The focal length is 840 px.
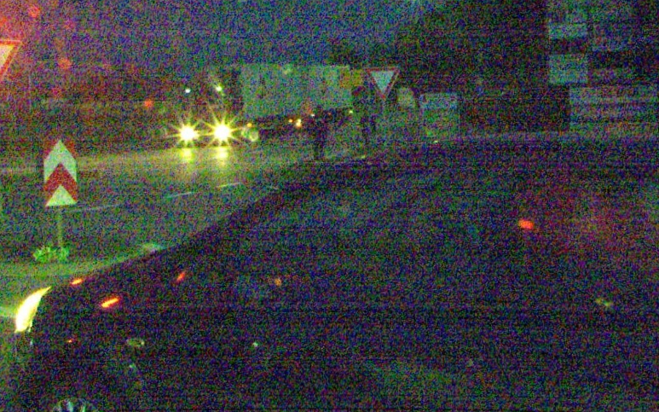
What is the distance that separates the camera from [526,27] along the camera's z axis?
2653 centimetres

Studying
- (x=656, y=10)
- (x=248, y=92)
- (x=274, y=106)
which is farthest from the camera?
(x=274, y=106)

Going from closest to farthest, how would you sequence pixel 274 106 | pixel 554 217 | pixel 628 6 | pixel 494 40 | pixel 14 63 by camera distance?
1. pixel 554 217
2. pixel 14 63
3. pixel 628 6
4. pixel 494 40
5. pixel 274 106

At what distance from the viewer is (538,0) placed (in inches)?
1102

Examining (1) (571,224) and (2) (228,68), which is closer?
(1) (571,224)

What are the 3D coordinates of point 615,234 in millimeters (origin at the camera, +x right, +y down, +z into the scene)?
(910, 81, 2698)

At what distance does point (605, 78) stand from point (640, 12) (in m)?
2.73

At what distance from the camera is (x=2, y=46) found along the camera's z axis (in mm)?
13453

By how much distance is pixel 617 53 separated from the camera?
26.2m

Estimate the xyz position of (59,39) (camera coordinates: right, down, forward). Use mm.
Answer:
(-4515, -2680, 13742)

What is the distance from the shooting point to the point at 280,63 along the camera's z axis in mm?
47097

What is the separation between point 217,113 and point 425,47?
60.8 ft

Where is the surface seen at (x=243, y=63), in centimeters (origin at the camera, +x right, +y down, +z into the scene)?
(-445, -717, 4303)

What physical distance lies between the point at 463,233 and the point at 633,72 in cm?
2338

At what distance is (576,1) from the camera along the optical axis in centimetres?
2490

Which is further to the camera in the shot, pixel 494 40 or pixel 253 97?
pixel 253 97

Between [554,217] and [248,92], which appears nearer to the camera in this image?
[554,217]

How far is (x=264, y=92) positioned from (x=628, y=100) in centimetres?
2399

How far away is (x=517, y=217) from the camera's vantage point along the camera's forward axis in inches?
95.4

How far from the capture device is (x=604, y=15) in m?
24.6

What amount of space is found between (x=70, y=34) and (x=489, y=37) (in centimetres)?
1790

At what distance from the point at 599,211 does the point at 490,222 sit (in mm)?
319

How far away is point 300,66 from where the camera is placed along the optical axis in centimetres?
4946
